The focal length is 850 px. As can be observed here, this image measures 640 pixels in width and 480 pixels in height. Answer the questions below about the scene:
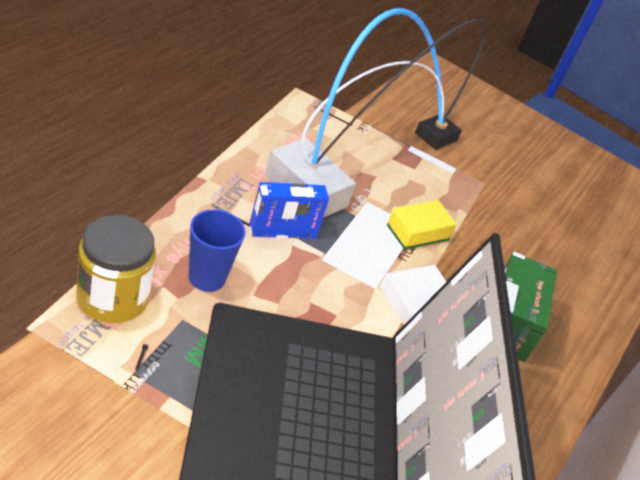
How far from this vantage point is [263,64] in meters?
3.150

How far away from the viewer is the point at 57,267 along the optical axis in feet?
7.312

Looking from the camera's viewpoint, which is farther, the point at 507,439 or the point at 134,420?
the point at 134,420

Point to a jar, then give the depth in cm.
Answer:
(115,269), 95.6 cm

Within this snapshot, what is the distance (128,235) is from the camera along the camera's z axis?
3.230 ft

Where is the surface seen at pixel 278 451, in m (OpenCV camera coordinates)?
(-0.046, 0.234, 0.938)

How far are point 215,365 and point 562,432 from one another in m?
0.447

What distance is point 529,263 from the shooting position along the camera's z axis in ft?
3.857

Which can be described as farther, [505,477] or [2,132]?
[2,132]

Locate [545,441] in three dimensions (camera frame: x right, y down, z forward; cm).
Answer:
(28.1, 25.1, 105.6)

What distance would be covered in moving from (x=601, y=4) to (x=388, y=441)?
1768mm

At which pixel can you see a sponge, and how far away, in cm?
(421, 224), 123.8 cm

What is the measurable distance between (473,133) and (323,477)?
2.572 ft

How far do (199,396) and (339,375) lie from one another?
17.6 cm

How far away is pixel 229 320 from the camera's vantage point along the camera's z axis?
1055 mm

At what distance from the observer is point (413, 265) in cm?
122.6

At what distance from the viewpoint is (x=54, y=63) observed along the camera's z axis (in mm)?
2847

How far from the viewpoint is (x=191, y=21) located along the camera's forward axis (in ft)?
10.631

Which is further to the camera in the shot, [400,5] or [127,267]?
[400,5]
